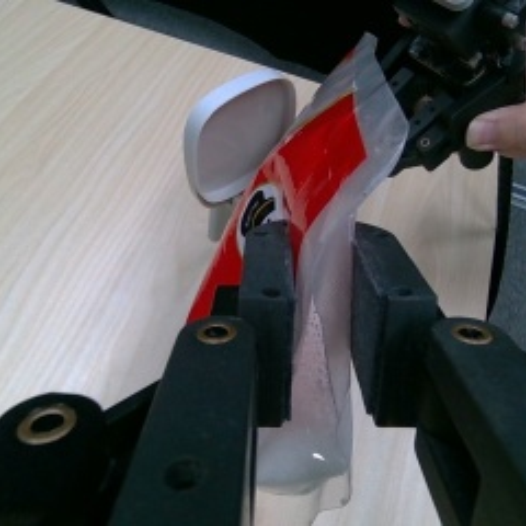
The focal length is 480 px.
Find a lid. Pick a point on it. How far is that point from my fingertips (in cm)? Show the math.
Where the fingertips would meet: at (326, 271), depth ≈ 11.2 cm
Lid: at (242, 117), depth ≈ 27.1 cm
Forward = object depth - fingertip depth = 27.1 - 11.2 = 15.9 cm
Right of the fingertips ≈ -3.4 cm
Down from the fingertips ≈ -8.5 cm
Straight-line distance = sqrt(forward^2 + right^2 + down^2) = sqrt(15.9^2 + (-3.4)^2 + (-8.5)^2) = 18.3 cm
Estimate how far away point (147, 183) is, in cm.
43.5
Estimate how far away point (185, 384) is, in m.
0.065
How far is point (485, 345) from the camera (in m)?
0.073
